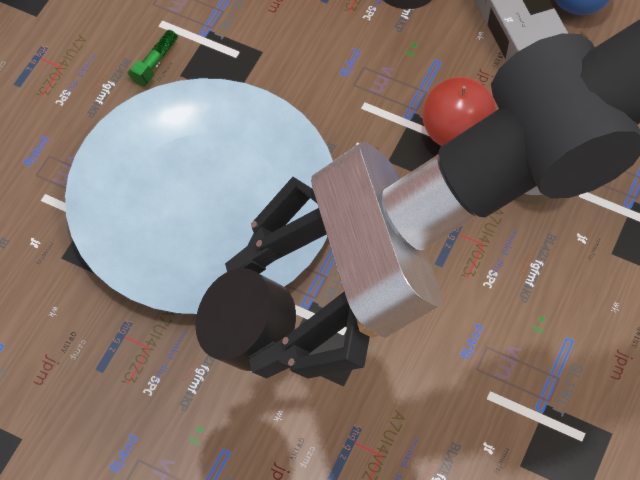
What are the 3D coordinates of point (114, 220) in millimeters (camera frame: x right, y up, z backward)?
(-163, 15, -1056)

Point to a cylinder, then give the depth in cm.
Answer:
(243, 316), 81.0 cm

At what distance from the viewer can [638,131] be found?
0.71 metres

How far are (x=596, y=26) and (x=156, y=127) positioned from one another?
1.288 ft

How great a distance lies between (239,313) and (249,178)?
0.929 ft

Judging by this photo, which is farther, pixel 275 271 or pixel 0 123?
pixel 0 123

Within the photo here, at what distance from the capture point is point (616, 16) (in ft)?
3.82

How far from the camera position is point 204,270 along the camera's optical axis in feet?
3.41

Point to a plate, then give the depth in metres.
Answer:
(187, 187), 1.075 metres

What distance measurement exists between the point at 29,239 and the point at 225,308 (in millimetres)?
295

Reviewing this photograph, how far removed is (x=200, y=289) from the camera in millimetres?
1023

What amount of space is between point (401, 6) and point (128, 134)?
0.878 ft

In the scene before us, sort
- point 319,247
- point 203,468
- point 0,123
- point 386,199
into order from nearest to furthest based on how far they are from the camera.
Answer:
point 386,199 < point 203,468 < point 319,247 < point 0,123

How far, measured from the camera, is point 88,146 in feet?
3.54

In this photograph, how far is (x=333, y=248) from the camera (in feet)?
2.54

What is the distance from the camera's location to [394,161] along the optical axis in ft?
3.58

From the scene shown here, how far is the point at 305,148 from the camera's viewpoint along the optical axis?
3.549 ft

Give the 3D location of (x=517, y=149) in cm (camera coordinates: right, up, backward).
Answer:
(10.8, 4.9, -72.5)

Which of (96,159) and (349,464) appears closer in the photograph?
(349,464)
